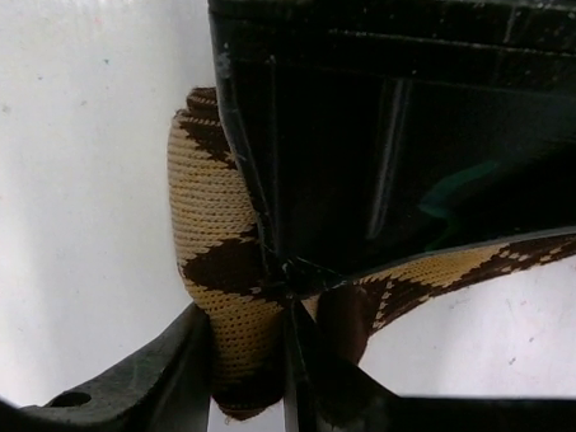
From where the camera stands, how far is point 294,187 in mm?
91

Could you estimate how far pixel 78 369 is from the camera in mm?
162

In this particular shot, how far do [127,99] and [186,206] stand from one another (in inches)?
1.57

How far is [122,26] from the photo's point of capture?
132 mm

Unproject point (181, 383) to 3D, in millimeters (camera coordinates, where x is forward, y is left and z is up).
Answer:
(91, 20, -31)

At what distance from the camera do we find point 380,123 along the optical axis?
0.075 m

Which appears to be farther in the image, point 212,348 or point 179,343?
point 212,348

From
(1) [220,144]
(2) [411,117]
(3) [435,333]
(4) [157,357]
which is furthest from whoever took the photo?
(3) [435,333]

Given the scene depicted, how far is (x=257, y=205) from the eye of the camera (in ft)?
0.318

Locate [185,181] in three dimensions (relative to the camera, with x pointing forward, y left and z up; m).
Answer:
(0.119, 0.025, 0.008)

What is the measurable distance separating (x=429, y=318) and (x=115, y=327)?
104mm

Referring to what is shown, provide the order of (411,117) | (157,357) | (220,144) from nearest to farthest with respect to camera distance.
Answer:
(411,117) < (157,357) < (220,144)

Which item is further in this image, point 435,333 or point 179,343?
point 435,333

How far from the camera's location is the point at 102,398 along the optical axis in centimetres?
7.2

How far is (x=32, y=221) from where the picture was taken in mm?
145

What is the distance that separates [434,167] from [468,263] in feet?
0.262

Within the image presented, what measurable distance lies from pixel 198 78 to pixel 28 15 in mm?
46

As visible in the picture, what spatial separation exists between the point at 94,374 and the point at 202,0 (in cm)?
12.2

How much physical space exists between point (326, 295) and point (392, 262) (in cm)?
4.4

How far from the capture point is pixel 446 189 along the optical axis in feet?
0.272

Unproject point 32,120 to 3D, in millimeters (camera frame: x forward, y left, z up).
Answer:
(137, 71, 27)

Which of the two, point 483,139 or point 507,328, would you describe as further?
point 507,328

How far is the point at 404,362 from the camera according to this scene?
173 millimetres
